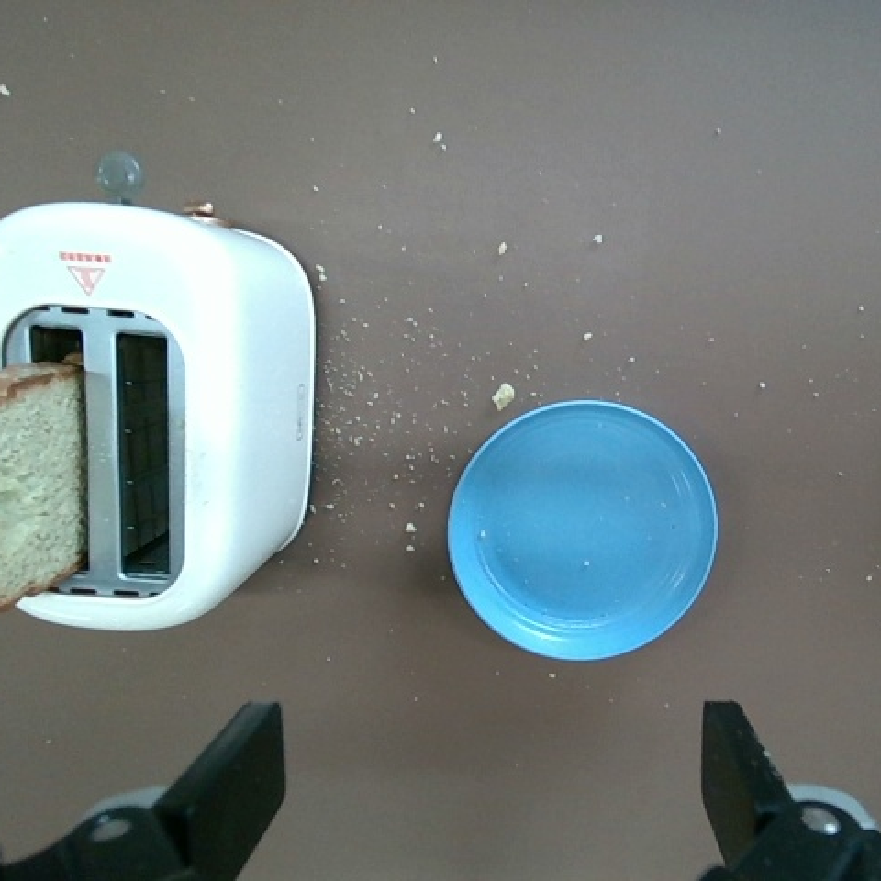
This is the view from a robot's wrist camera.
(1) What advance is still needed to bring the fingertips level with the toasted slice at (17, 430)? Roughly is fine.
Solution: 6 inches
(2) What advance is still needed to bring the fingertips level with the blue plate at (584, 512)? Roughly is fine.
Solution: 15 inches
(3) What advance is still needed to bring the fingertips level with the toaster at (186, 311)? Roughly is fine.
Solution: 8 inches
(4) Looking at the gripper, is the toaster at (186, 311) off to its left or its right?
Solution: left
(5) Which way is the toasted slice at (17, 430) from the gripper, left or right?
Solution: left
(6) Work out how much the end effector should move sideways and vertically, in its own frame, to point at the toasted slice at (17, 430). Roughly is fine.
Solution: 9 inches to the left, 2 inches up
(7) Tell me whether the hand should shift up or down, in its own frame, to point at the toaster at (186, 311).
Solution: up
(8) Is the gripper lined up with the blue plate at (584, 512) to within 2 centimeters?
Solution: no
